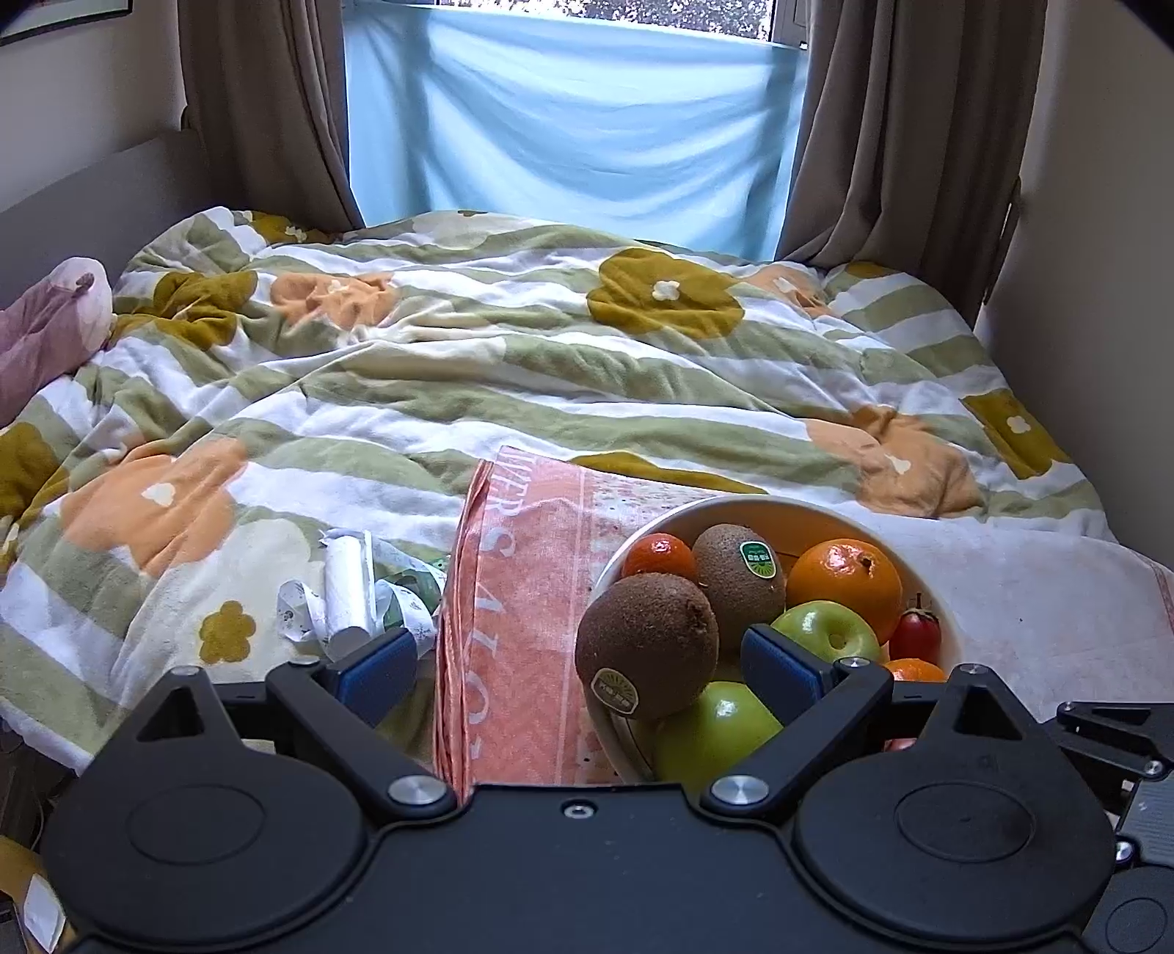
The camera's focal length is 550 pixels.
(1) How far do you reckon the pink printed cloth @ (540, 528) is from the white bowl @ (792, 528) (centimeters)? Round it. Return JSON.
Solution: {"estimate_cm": 14}
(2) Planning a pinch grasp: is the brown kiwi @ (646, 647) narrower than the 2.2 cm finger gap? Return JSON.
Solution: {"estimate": false}
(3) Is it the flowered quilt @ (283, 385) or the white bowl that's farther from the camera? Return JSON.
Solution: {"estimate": "flowered quilt"}
